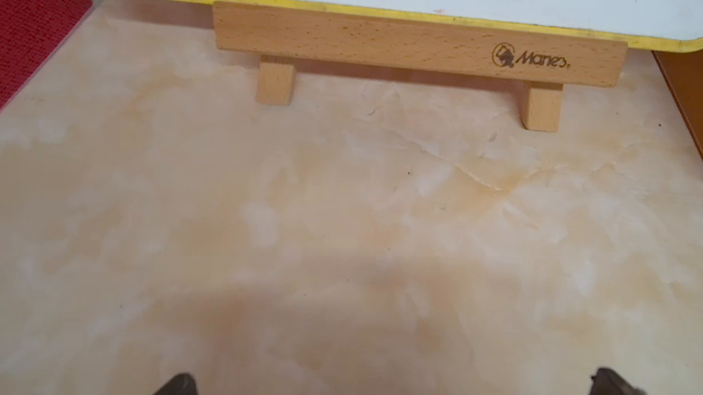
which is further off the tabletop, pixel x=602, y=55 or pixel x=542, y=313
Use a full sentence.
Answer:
Of pixel x=602, y=55 and pixel x=542, y=313, pixel x=602, y=55 is higher.
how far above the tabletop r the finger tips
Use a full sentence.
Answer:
The tool tip's height over the tabletop is 6 cm.
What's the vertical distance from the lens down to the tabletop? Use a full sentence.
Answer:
The lens's height over the tabletop is 16 cm.
